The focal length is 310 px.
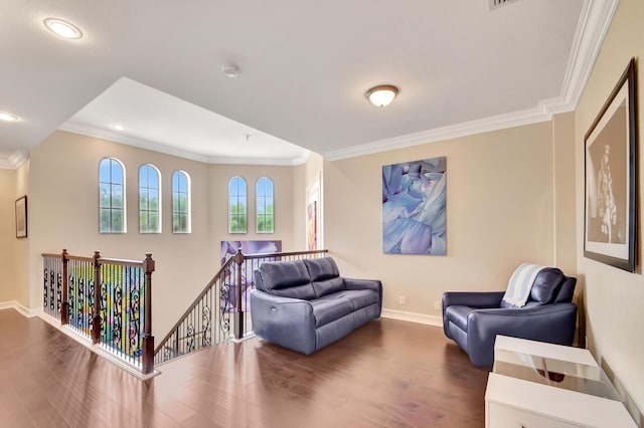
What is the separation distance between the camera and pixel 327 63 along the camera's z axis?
2666 mm

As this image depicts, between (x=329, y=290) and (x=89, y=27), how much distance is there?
3755mm

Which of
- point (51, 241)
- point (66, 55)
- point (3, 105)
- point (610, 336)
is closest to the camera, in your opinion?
point (610, 336)

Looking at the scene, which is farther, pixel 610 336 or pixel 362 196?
pixel 362 196

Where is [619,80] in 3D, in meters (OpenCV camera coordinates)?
(1.76, -0.79, 1.83)

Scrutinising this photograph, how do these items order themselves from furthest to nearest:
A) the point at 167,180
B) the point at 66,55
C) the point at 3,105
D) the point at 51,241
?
the point at 167,180 → the point at 51,241 → the point at 3,105 → the point at 66,55

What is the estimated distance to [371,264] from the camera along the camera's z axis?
4984 millimetres

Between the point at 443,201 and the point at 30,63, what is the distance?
4.63 m

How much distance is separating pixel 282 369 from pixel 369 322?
1868mm

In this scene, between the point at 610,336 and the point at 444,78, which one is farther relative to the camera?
the point at 444,78

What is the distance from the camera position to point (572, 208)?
3385 mm

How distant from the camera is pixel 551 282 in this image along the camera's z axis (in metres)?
2.93

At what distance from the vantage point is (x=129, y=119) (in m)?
5.12

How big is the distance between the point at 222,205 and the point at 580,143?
22.6ft

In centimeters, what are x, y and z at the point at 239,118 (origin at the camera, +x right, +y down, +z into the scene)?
(-101, -119, 382)

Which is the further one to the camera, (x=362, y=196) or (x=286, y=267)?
(x=362, y=196)

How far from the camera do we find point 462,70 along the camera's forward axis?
2.80m

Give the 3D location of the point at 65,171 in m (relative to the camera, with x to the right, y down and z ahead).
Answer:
(-4.41, -0.74, 5.33)

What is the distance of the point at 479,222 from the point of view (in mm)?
4082

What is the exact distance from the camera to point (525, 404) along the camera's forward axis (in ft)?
4.94

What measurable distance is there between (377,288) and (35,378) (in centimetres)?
385

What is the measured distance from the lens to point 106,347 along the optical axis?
3.51 m

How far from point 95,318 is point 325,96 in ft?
12.0
